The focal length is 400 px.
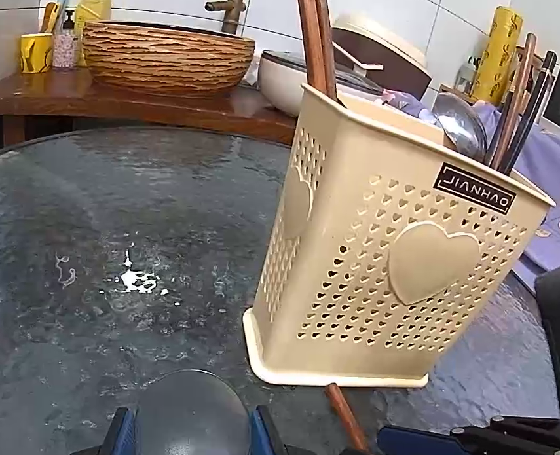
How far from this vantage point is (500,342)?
1.151 ft

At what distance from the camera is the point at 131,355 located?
0.207 m

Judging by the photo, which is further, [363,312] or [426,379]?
[426,379]

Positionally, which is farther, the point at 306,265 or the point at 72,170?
the point at 72,170

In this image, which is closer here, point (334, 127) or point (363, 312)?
point (334, 127)

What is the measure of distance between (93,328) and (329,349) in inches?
5.49

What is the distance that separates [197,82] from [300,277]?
679 millimetres

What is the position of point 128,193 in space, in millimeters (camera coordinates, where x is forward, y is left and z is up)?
(374, 146, 37)

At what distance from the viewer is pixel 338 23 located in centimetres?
101.1

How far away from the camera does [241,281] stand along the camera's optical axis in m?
0.301

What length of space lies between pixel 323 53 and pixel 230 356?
6.99 inches

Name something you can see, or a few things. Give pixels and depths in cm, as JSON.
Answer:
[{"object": "spoon", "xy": [191, 435], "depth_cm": 11.0}, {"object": "dark wooden counter", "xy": [63, 99], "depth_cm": 65.7}]

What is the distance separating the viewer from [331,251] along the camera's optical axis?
177mm

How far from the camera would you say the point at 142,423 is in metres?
0.112

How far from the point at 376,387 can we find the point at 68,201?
30.2cm

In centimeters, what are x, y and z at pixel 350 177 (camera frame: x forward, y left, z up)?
(15.9, -2.8, 2.1)

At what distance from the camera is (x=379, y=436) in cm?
19.9

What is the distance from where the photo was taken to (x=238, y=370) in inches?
8.81
